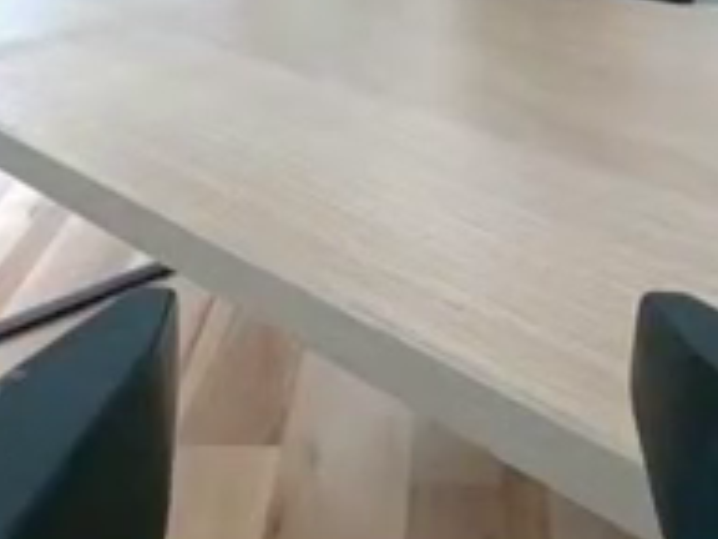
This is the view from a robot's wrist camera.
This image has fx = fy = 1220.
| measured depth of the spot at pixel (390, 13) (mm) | 370 |
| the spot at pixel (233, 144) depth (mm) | 274 |
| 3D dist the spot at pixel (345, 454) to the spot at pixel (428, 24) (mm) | 145 |
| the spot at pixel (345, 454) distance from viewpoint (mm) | 409 |
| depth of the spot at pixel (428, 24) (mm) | 355 |
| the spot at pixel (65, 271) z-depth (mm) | 530 |
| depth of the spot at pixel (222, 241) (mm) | 227 |
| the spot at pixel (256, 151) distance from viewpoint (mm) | 269 |
